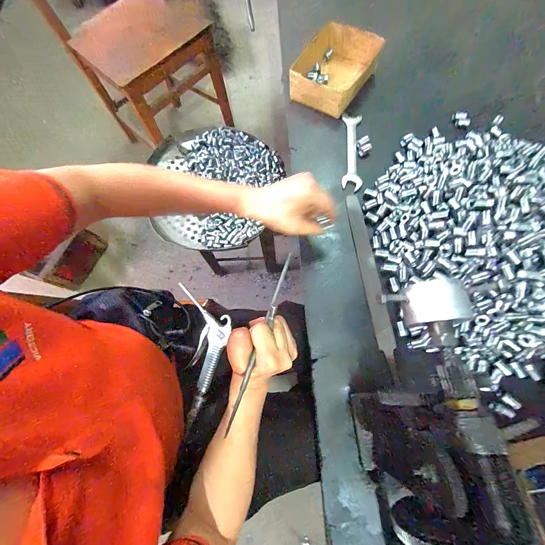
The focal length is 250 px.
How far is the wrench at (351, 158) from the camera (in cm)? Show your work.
Edges: (354, 116), (354, 192)
Physical span across the line of sight ≈ 13.8 cm
Span in pixels = 192 − 116 = 76 px
Distance = focal length × physical span / span in pixels = 250 × 13.8 / 76 = 45.4 cm
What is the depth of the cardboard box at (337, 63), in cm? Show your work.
Edges: (366, 30), (308, 107)
Physical span across the line of sight ≈ 18.5 cm
Span in pixels = √((366 − 308)² + (107 − 30)²) = 96 px
Distance = focal length × physical span / span in pixels = 250 × 18.5 / 96 = 48.2 cm
